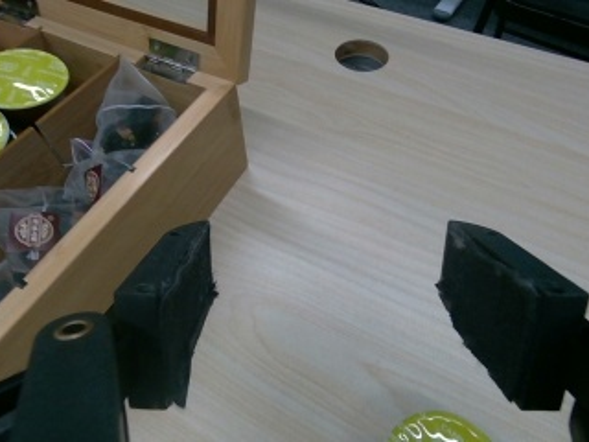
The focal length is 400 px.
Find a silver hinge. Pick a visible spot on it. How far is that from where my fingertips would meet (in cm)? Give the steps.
Where the fingertips would meet: pixel (323, 244), depth ≈ 11.2 cm
Silver hinge: pixel (172, 63), depth ≈ 24.6 cm
Ahead = object depth - fingertip depth = 24.6 - 11.2 = 13.4 cm
Right of the fingertips ≈ -8.3 cm
Down from the fingertips ≈ -10.3 cm
Total distance = √(ahead² + right² + down²) = √(13.4² + (-8.3)² + (-10.3)²) = 18.8 cm
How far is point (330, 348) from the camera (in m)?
0.223
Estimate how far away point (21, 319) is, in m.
0.158
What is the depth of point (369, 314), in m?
0.234
